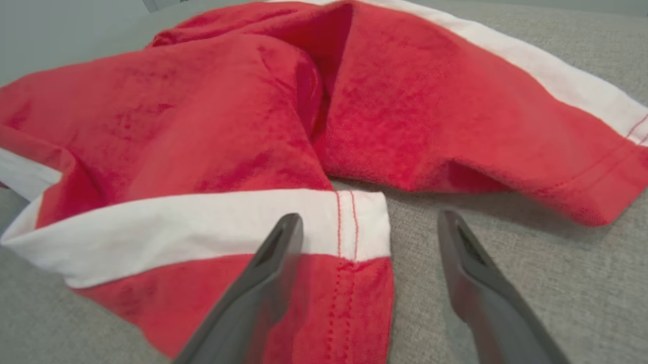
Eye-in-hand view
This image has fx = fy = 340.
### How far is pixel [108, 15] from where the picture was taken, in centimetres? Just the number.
81.5

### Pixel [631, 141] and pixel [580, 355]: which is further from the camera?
pixel [631, 141]

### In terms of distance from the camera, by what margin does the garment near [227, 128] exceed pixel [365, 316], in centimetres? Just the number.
3.4

